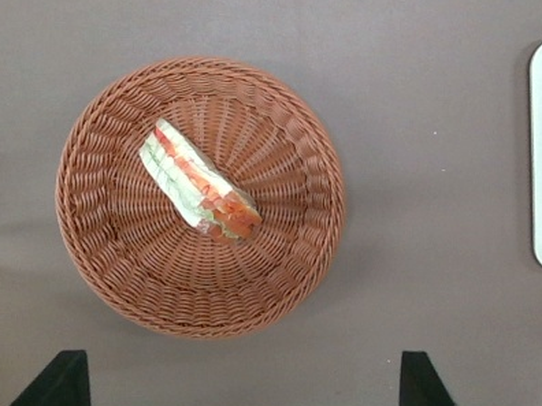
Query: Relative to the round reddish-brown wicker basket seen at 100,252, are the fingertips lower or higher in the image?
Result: lower
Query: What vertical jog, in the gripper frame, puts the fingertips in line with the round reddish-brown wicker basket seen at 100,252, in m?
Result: down by 0.081 m
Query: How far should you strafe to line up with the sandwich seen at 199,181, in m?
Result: left by 0.067 m
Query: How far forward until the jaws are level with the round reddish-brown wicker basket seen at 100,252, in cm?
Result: about 39.8 cm
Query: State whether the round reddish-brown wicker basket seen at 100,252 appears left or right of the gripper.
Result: left
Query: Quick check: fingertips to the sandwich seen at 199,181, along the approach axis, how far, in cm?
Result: about 32.8 cm
